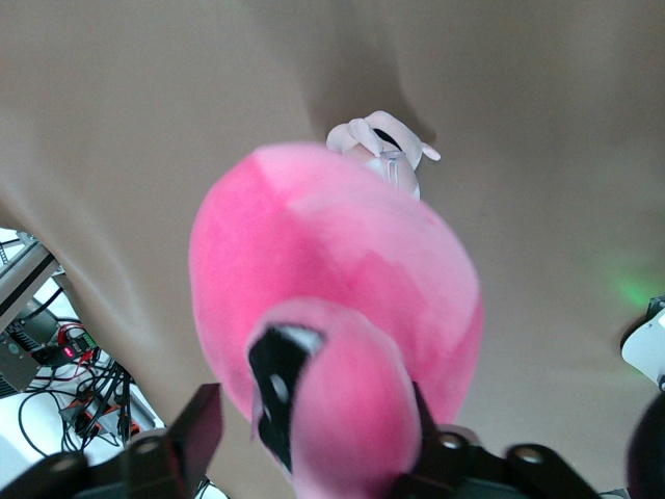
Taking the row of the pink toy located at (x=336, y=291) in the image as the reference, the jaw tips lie below it.
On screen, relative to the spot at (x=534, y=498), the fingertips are higher.
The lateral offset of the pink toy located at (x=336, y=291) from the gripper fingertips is 11 millimeters to the right.
